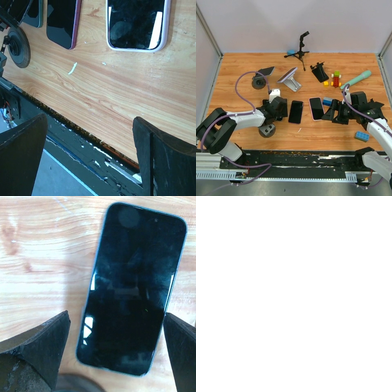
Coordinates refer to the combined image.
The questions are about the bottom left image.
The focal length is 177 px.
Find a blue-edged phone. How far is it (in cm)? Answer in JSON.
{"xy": [131, 286], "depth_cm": 15.5}
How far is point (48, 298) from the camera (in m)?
0.16
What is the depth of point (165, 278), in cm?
15.4
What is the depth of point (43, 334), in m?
0.10
